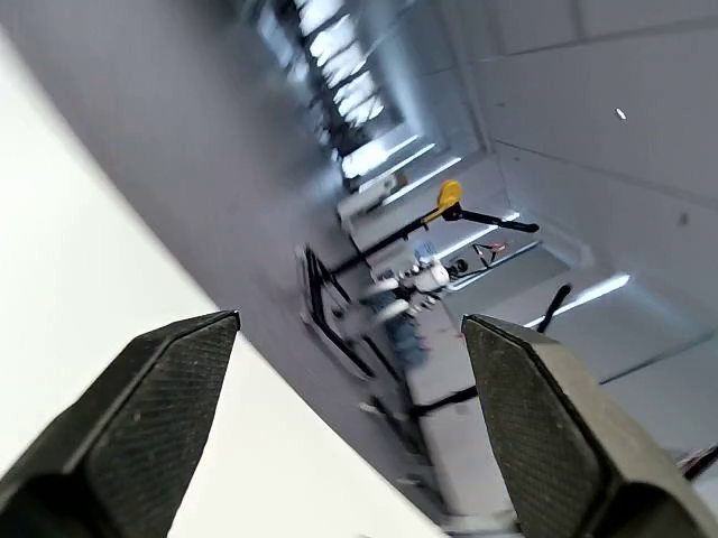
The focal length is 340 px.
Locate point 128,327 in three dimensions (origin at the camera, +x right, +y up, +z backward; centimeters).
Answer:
(-17.6, -2.6, -26.2)

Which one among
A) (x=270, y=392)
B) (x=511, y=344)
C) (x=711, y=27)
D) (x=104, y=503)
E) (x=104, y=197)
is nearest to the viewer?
(x=104, y=503)

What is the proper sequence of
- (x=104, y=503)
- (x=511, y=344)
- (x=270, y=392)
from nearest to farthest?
(x=104, y=503) → (x=511, y=344) → (x=270, y=392)

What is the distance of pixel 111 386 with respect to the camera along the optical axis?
2.37 inches

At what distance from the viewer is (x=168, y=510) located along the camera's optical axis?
70mm

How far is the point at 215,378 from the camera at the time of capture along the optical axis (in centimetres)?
9.4

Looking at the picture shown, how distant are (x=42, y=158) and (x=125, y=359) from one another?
280 mm

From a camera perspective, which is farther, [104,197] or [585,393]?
[104,197]

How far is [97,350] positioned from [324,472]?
1.025 feet

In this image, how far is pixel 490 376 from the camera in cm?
8.6

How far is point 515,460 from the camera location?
2.92 inches

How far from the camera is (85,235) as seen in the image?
0.259 meters

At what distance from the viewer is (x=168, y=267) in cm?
33.4

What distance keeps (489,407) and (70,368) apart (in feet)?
0.803

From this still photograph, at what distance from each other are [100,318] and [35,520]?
0.801ft

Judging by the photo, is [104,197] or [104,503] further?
[104,197]

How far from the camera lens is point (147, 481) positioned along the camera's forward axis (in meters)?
0.063

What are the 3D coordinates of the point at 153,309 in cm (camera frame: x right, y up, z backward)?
(-17.6, -1.4, -29.3)

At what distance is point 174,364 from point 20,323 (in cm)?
19.8

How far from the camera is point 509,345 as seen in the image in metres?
0.074

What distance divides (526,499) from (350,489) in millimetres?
473

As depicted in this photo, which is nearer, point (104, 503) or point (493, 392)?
point (104, 503)

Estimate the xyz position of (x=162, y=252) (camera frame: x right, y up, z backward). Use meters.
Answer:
(-0.189, 0.040, -0.329)
